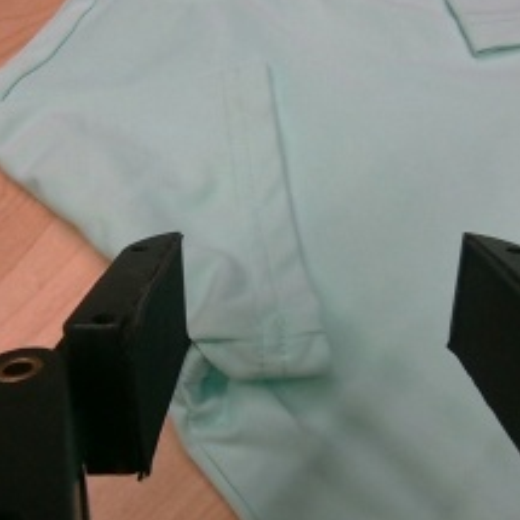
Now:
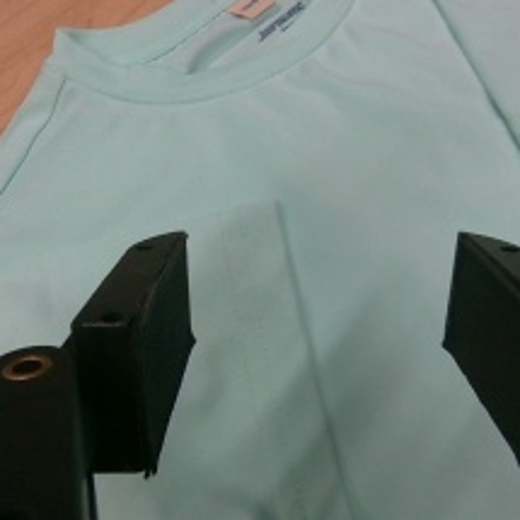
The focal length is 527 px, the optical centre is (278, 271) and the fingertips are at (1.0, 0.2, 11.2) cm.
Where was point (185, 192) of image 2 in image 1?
[197, 60]
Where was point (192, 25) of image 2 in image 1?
out of view
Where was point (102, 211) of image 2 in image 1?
[132, 69]
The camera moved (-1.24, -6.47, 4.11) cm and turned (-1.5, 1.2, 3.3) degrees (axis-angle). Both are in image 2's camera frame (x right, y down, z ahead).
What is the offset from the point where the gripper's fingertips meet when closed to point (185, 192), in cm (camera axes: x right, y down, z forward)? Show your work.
Match in image 1: (197, 60)
Lens distortion: small
Corrected for the turn = (197, 60) rotated by (1.5, -1.2, -3.3) degrees = (172, 48)
Disparity in y = 48 - 192 = -144 px
Pixels from centre = 48 - 271 = -223 px
Depth = (focal length * move down - pixels from centre * move ahead) / disparity = (527 * (-6.47) - (-223) * 4.11) / (-144) = (-3409.69 - (-916.53)) / (-144) = -2493.16 / (-144) = 17.3 cm
Right of the camera = (x - centre x) * depth / focal length = (185 - 278) * 17.3 / 527 = -3.1 cm
Down from the camera = (y - centre y) * depth / focal length = (192 - 271) * 17.3 / 527 = -2.6 cm
Offset = (right, down, depth) - fingertips = (-3.1, -2.6, 17.3) - (1.0, 0.2, 11.2) = (-4.1, -2.8, 6.1) cm
Between the fingers? no
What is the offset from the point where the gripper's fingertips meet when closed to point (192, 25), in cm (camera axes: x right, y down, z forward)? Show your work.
Match in image 1: out of view, so can't triangulate
Depth ~ 20.1 cm
Right of the camera = (x - centre x) * depth / focal length = (192 - 278) * 20.1 / 527 = -3.3 cm
Down from the camera = (y - centre y) * depth / focal length = (25 - 271) * 20.1 / 527 = -9.4 cm
Offset = (right, down, depth) - fingertips = (-3.3, -9.4, 20.1) - (1.0, 0.2, 11.2) = (-4.3, -9.6, 8.9) cm
Between the fingers? no
